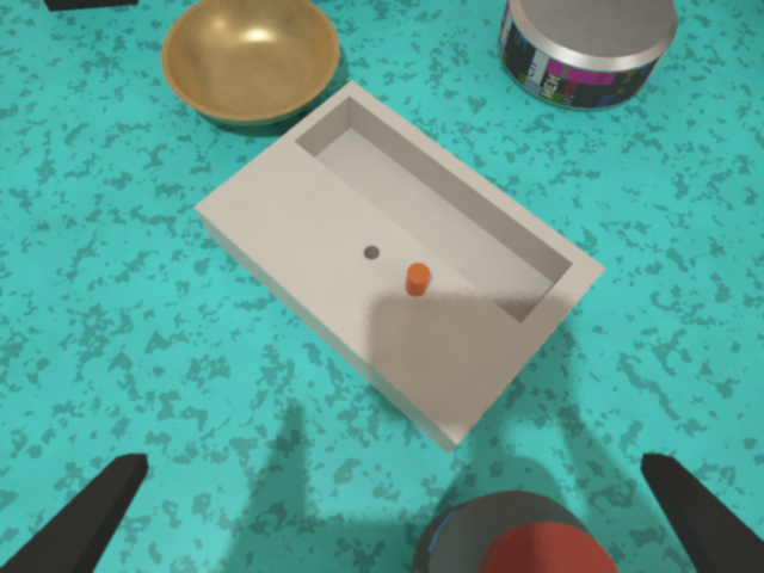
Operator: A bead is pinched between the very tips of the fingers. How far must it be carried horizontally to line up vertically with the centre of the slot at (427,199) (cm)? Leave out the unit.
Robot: 12.1
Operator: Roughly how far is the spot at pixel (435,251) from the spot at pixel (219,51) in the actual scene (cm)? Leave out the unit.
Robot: 15.9
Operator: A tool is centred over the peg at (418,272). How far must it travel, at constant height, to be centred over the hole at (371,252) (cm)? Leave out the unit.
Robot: 2.3
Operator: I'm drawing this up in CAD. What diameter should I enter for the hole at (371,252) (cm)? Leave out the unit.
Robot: 0.7
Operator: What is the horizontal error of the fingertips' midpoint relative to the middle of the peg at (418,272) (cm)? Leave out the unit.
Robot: 8.0
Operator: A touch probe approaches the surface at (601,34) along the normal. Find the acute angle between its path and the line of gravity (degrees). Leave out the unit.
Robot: 0
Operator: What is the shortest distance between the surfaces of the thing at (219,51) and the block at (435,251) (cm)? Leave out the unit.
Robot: 0.6
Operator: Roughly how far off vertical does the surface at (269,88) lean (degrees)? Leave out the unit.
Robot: 90
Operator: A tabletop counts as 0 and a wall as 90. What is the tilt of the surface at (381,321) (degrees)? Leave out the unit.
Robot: 0
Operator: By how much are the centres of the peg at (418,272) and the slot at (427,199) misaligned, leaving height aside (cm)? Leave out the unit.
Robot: 4.1
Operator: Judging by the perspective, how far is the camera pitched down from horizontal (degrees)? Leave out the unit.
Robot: 66
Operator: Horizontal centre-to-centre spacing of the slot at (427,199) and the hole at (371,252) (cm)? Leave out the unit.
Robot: 3.5
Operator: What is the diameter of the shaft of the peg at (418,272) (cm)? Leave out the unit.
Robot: 0.9
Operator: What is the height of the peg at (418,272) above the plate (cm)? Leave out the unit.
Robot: 1.3
